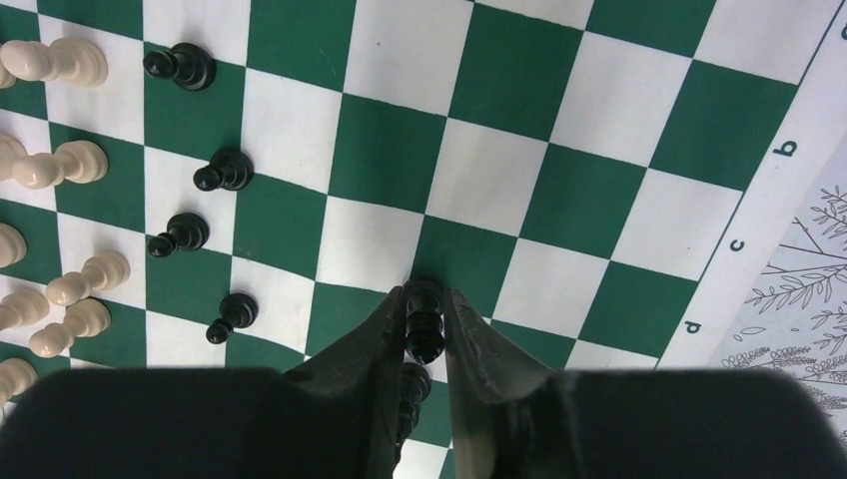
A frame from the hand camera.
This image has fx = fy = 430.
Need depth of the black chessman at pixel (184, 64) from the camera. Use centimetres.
Approximately 14.3 cm.
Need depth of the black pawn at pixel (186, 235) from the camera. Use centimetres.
Approximately 16.6 cm.
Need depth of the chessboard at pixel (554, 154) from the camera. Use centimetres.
Approximately 15.4 cm.
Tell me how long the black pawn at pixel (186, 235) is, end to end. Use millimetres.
21 mm, roughly.
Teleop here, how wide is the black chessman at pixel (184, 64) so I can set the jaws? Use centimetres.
Around 2.1 cm, I'd say.
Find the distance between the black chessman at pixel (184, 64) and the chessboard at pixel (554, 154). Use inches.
The distance is about 5.1 in.
